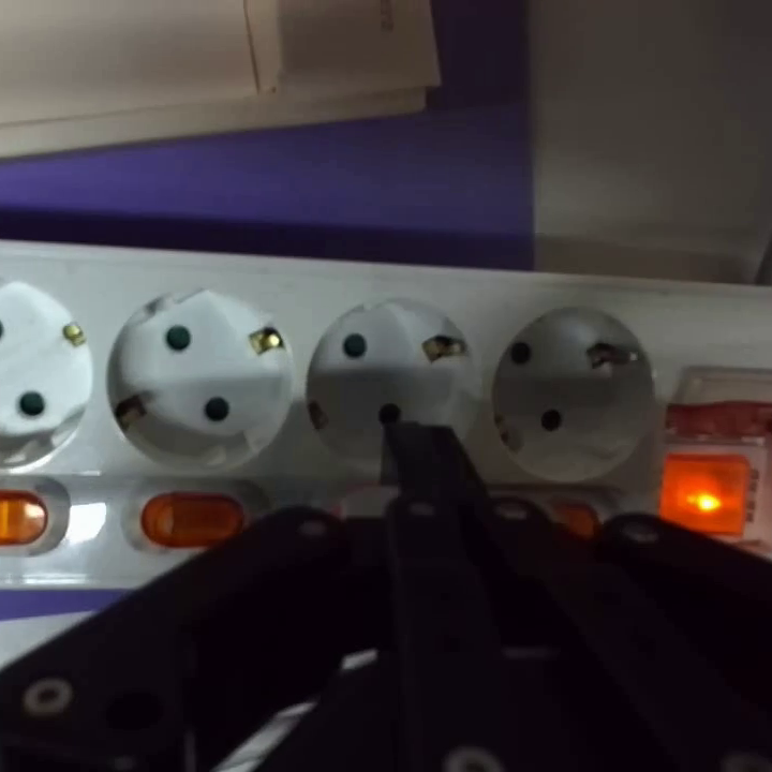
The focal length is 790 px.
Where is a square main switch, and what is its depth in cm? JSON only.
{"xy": [707, 496], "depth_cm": 19.1}
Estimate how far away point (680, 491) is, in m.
0.19
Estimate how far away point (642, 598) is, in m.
0.10
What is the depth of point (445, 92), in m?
0.21
